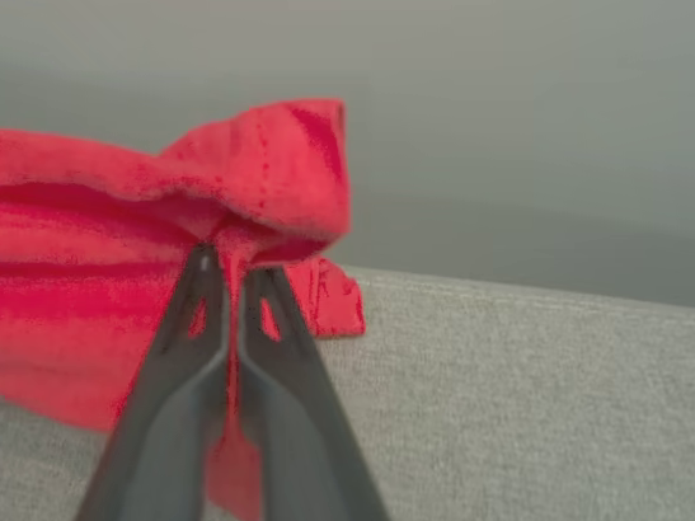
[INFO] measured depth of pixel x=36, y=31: 13.3 inches
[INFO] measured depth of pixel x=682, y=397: 9.0 inches
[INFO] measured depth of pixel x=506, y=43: 13.0 inches
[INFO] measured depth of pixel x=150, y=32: 13.2 inches
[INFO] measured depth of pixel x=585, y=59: 13.2 inches
